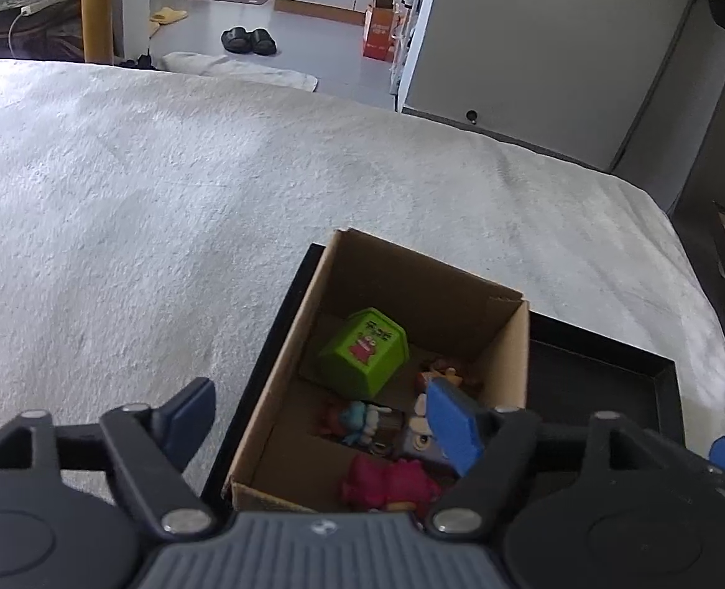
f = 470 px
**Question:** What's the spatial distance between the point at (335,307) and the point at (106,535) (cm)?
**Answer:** 33.0 cm

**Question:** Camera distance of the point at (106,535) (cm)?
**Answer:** 5.1 cm

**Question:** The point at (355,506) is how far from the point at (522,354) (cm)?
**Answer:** 14.9 cm

